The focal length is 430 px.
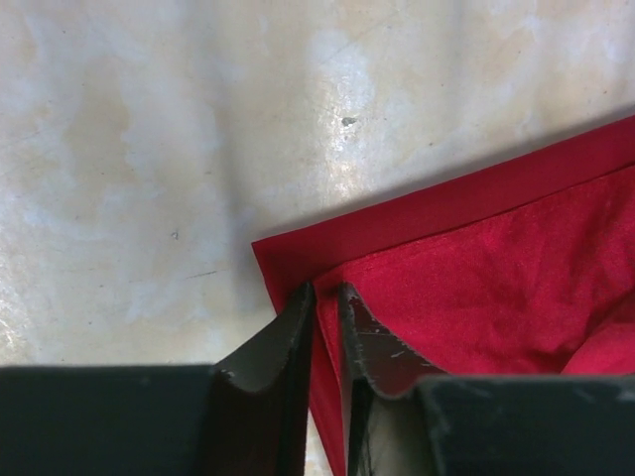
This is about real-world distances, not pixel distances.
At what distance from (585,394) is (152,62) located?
11.7 cm

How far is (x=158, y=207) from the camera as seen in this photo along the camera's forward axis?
0.414 ft

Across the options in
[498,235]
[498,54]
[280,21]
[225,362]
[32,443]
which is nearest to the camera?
[32,443]

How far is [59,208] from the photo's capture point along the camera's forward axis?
0.118 meters

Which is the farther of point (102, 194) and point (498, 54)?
point (498, 54)

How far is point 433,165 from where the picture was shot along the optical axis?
151 mm

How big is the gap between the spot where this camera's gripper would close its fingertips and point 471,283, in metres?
0.065

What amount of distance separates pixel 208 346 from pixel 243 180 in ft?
0.197

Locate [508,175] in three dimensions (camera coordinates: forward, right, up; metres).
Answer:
(0.162, 0.073, 0.024)

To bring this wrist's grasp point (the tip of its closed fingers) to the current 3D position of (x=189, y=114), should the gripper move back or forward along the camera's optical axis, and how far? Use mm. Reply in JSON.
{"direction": "back", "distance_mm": 30}

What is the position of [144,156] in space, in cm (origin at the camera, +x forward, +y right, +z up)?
(12.0, -4.8, 2.3)

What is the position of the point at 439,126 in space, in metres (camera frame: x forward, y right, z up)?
(0.146, 0.042, 0.038)

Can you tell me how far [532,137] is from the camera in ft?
0.530

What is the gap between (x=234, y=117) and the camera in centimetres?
12.4

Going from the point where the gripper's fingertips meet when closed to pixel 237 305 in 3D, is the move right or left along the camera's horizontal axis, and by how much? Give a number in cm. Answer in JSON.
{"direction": "left", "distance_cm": 3.0}

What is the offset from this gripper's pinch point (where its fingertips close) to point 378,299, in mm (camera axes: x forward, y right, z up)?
(13, 20, -4)

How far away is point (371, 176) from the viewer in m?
0.145

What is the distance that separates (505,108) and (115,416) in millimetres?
158

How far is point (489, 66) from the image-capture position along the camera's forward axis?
5.67 inches

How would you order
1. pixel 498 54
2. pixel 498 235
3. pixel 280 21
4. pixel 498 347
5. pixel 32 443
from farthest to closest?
pixel 498 347 → pixel 498 235 → pixel 498 54 → pixel 280 21 → pixel 32 443

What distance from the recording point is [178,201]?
127 mm

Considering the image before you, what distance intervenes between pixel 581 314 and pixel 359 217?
0.444 ft

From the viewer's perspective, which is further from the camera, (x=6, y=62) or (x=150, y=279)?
(x=150, y=279)

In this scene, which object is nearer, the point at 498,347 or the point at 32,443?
the point at 32,443

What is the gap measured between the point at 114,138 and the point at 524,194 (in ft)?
0.479

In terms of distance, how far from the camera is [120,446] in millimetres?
30
